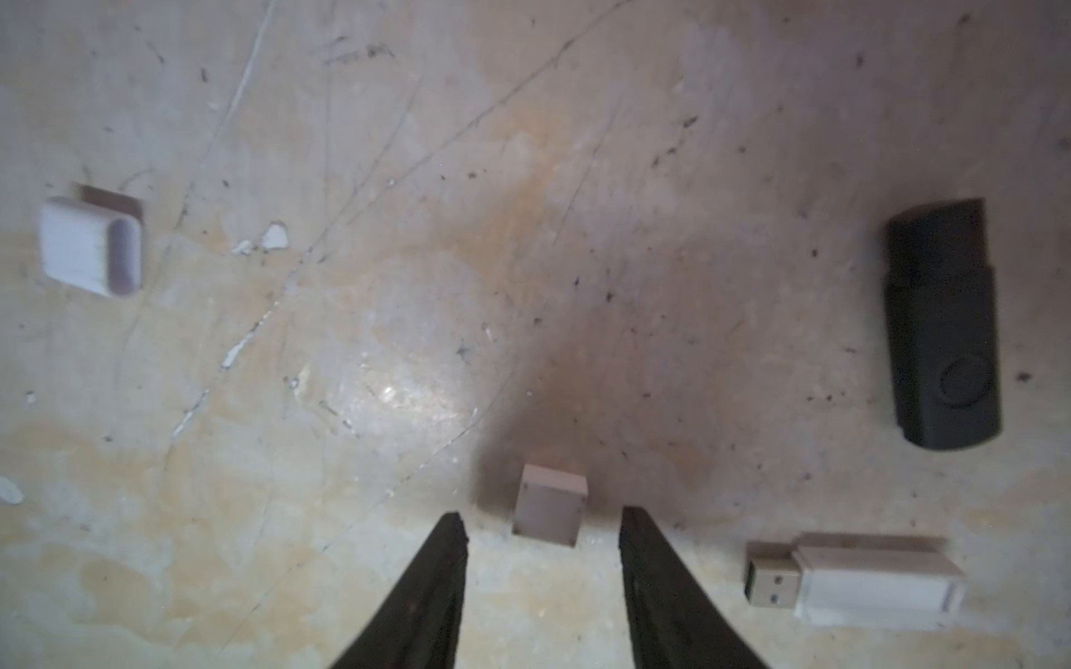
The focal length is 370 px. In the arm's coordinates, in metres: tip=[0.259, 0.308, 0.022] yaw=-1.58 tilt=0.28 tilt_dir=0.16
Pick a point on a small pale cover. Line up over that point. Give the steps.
Small pale cover: pixel (549, 505)
Spot straight below the gripper: (542, 525)
Error right in the picture ≈ 0.002 m
Error up in the picture ≈ 0.005 m
Picture right, in the arm's axes = (cos(yaw), sin(yaw)) = (cos(-1.58), sin(-1.58)) = (-0.009, -1.000)
Picture up, in the arm's axes = (-sin(yaw), cos(yaw)) = (1.000, -0.009)
Move = error right × picture right + error up × picture up = 0.002 × (-0.009, -1.000) + 0.005 × (1.000, -0.009) = (0.005, -0.002) m
Target = tip + move = (0.259, 0.308) + (0.005, -0.002) = (0.264, 0.306) m
Distance to move = √(0.005² + (-0.002)²) = 0.005 m
Lined up before the move (within 0.02 m)? 0.005 < 0.02, so yes
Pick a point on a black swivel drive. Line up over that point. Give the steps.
Black swivel drive: pixel (942, 330)
Spot straight below the gripper: (542, 525)
Error right in the picture ≈ 0.091 m
Error up in the picture ≈ 0.052 m
Picture right, in the arm's axes = (cos(yaw), sin(yaw)) = (cos(-1.58), sin(-1.58)) = (-0.009, -1.000)
Picture up, in the arm's axes = (-sin(yaw), cos(yaw)) = (1.000, -0.009)
Move = error right × picture right + error up × picture up = 0.091 × (-0.009, -1.000) + 0.052 × (1.000, -0.009) = (0.051, -0.091) m
Target = tip + move = (0.259, 0.308) + (0.051, -0.091) = (0.310, 0.217) m
Distance to move = √(0.051² + (-0.091)²) = 0.104 m
Lined up before the move (within 0.02 m)? 0.104 ≥ 0.02, so no
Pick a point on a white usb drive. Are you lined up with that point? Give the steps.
White usb drive: pixel (853, 584)
Spot straight below the gripper: (542, 525)
Error right in the picture ≈ 0.085 m
Error up in the picture ≈ -0.016 m
Picture right, in the arm's axes = (cos(yaw), sin(yaw)) = (cos(-1.58), sin(-1.58)) = (-0.009, -1.000)
Picture up, in the arm's axes = (-sin(yaw), cos(yaw)) = (1.000, -0.009)
Move = error right × picture right + error up × picture up = 0.085 × (-0.009, -1.000) + (-0.016) × (1.000, -0.009) = (-0.017, -0.085) m
Target = tip + move = (0.259, 0.308) + (-0.017, -0.085) = (0.242, 0.223) m
Distance to move = √((-0.017)² + (-0.085)²) = 0.087 m
Lined up (within 0.02 m)? 0.087 ≥ 0.02, so no
